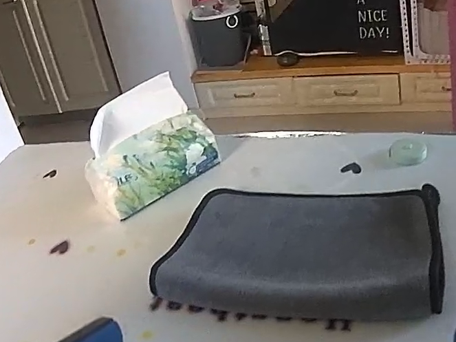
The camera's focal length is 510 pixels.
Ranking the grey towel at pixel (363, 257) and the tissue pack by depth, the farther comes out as the tissue pack.
